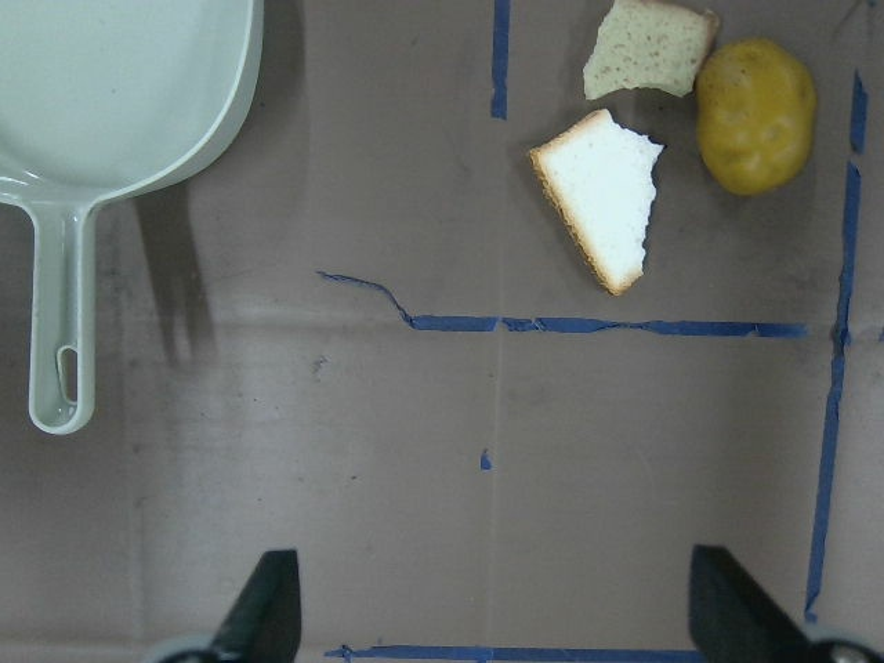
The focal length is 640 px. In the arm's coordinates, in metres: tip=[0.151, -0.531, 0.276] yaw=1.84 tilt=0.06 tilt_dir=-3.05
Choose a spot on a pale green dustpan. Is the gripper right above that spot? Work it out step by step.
Pale green dustpan: at (109, 82)
Spot straight below the gripper: (459, 393)
Offset right in the image ≈ -0.223 m
Offset up in the image ≈ 0.209 m
Image right, in the arm's axes = (cos(yaw), sin(yaw)) = (cos(1.84), sin(1.84)) = (-0.266, 0.964)
Image up, in the arm's axes = (-sin(yaw), cos(yaw)) = (-0.964, -0.266)
Move = offset right * image right + offset up * image up = -0.223 * (-0.266, 0.964) + 0.209 * (-0.964, -0.266) = (-0.142, -0.271) m
Target = tip + move = (0.151, -0.531) + (-0.142, -0.271) = (0.009, -0.802) m
Length of the move = sqrt((-0.142)^2 + (-0.271)^2) = 0.306 m
Lined up (within 0.02 m)? 0.306 >= 0.02, so no
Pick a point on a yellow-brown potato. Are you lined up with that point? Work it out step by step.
Yellow-brown potato: at (756, 116)
Spot straight below the gripper: (459, 393)
Offset right in the image ≈ 0.175 m
Offset up in the image ≈ 0.168 m
Image right, in the arm's axes = (cos(yaw), sin(yaw)) = (cos(1.84), sin(1.84)) = (-0.266, 0.964)
Image up, in the arm's axes = (-sin(yaw), cos(yaw)) = (-0.964, -0.266)
Move = offset right * image right + offset up * image up = 0.175 * (-0.266, 0.964) + 0.168 * (-0.964, -0.266) = (-0.209, 0.124) m
Target = tip + move = (0.151, -0.531) + (-0.209, 0.124) = (-0.058, -0.407) m
Length of the move = sqrt((-0.209)^2 + 0.124^2) = 0.243 m
Lined up (within 0.02 m)? 0.243 >= 0.02, so no
